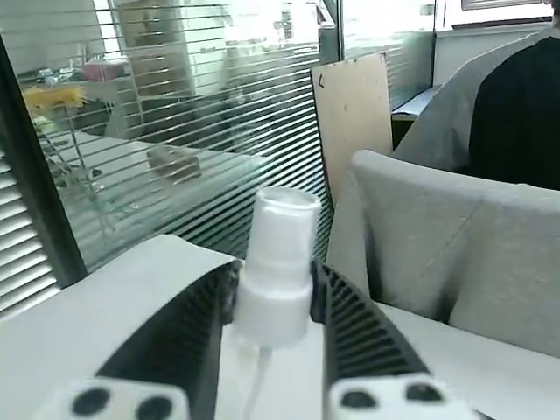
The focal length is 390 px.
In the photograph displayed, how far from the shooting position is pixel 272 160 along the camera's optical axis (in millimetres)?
1095

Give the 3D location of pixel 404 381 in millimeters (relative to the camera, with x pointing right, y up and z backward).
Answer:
(23, -34, -79)

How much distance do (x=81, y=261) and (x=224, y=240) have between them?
1.144 ft

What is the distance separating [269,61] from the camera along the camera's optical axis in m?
1.04

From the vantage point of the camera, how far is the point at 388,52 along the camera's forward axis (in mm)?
1541

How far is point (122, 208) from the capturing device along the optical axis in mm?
780

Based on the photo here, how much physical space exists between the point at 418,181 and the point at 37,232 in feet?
2.00

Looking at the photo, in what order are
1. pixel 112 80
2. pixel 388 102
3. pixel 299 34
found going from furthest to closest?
pixel 388 102
pixel 299 34
pixel 112 80

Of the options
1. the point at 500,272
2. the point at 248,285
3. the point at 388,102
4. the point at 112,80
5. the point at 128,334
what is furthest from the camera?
the point at 388,102

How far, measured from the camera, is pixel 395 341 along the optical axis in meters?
0.09

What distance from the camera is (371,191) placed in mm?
511

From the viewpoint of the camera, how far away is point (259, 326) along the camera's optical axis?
12.8 centimetres

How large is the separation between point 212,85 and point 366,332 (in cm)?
88.9

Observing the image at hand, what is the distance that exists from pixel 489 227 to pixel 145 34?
2.291 ft

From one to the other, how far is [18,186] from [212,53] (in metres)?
0.48

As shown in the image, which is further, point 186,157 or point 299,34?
point 299,34

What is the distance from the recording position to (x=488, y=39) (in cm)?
168.2

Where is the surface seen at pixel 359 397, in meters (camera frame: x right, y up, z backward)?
(0.014, -0.036, -0.076)

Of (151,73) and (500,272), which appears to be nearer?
(500,272)

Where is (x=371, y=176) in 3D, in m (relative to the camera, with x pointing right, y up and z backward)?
(0.105, 0.043, -0.501)

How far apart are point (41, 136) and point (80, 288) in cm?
26.6

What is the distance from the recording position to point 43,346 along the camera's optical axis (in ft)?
1.86

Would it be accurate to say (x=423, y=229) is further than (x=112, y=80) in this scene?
No
